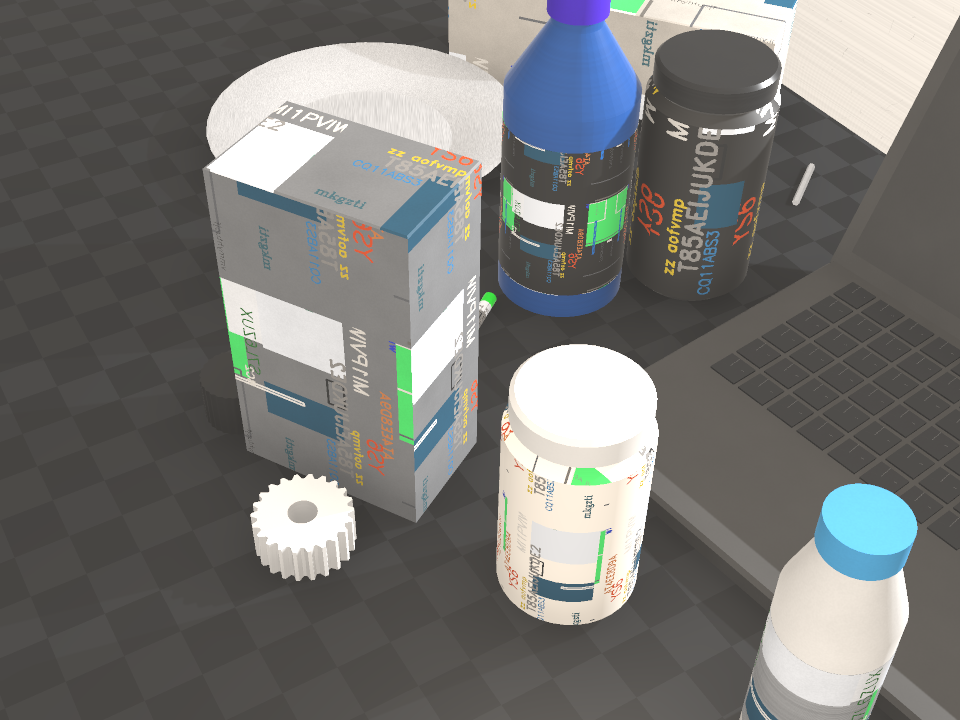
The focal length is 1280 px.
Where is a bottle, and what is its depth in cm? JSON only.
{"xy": [836, 612], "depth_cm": 41.7}
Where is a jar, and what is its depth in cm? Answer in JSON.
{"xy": [574, 482], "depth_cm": 47.6}
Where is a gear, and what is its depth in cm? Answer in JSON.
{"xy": [304, 527], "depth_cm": 55.3}
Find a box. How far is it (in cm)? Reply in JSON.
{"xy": [351, 302], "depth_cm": 50.9}
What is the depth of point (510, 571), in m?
0.531
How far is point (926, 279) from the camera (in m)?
0.673
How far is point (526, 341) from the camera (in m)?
0.675
